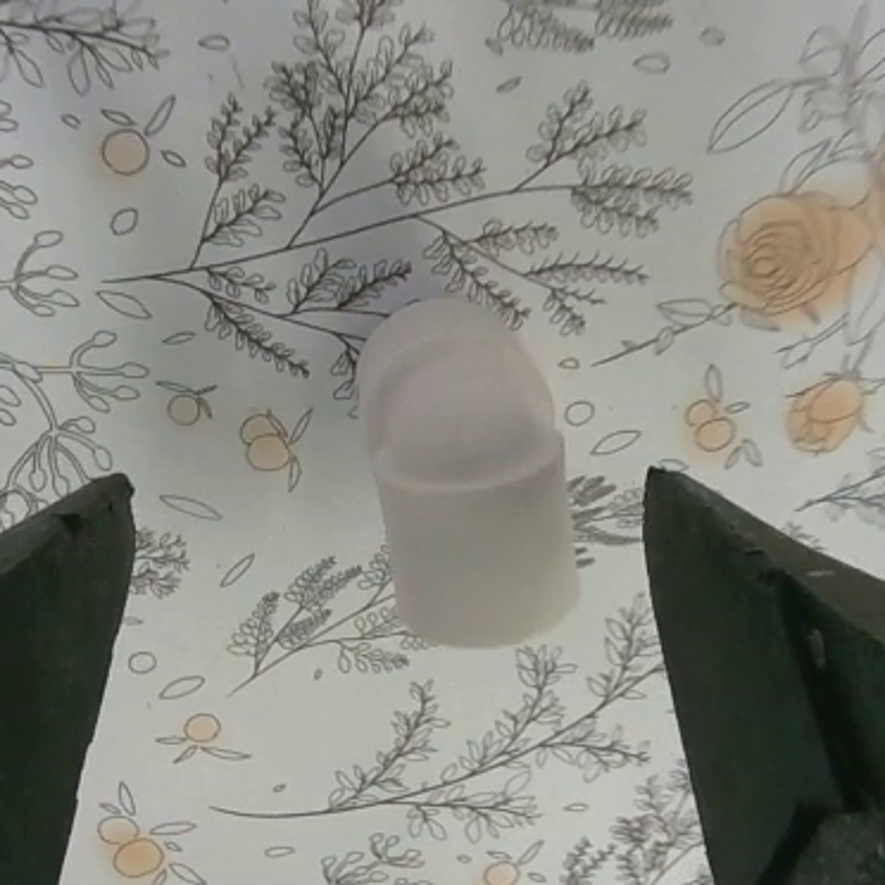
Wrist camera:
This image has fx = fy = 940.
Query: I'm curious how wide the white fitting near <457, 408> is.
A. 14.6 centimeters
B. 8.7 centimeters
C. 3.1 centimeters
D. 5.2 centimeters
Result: C
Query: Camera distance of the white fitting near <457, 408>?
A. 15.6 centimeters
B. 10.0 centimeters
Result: A
